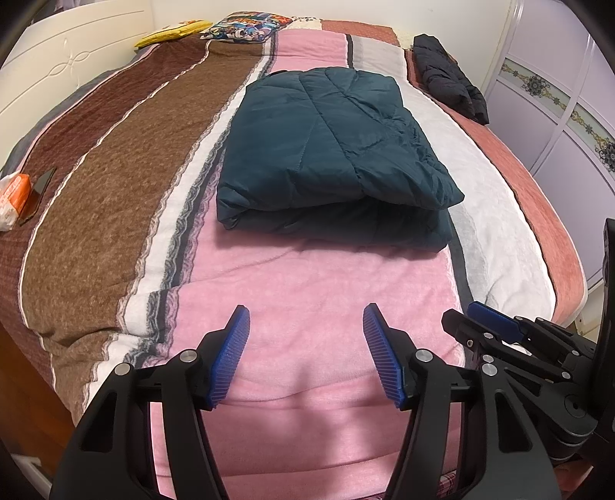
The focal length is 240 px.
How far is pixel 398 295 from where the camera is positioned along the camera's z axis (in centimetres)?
24.8

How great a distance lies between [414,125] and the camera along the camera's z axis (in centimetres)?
26.2

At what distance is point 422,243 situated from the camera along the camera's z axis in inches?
10.31

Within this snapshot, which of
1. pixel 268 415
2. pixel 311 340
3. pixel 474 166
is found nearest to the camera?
pixel 268 415

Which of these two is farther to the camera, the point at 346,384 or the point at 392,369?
the point at 346,384

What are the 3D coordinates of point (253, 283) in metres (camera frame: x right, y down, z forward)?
(-0.052, 0.032, 0.232)

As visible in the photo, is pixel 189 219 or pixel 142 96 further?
pixel 142 96

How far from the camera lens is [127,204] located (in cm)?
25.7

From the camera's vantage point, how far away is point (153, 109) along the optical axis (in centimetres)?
41.0

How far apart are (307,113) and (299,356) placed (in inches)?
10.04

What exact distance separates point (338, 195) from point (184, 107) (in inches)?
18.19

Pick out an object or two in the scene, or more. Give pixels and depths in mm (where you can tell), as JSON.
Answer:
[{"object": "dark teal padded jacket", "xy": [326, 145], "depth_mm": 210}, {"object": "yellow cushion", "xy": [173, 33]}, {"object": "black jacket", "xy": [449, 76], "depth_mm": 735}, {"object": "headboard", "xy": [72, 62]}, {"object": "orange packet", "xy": [13, 197]}]

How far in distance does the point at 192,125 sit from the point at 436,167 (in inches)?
16.52

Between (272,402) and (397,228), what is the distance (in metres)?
0.22

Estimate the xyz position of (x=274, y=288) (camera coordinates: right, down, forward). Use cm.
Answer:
(-3.0, 3.7, 23.3)

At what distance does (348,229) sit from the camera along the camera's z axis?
0.25 m

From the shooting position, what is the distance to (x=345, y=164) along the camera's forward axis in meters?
0.20

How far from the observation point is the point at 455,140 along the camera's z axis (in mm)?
521
